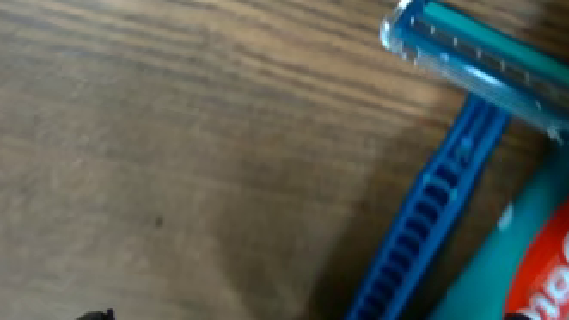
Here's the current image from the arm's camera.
Camera-to-surface at column 312, row 147 range? (in cm) Just the number.
=> 12.4
For the log: distance between the surface at column 126, row 240 and the surface at column 532, row 262? (in cm) Just the number.
=> 9.4
How far from the surface at column 105, row 212 is the surface at column 214, row 198? (in cm) Just the number.
=> 2.7
Which is more close to camera, the surface at column 315, row 245 or the surface at column 532, row 262?
=> surface at column 532, row 262
distance from camera to the surface at column 214, row 198? (in cm) Just the number.
=> 13.3
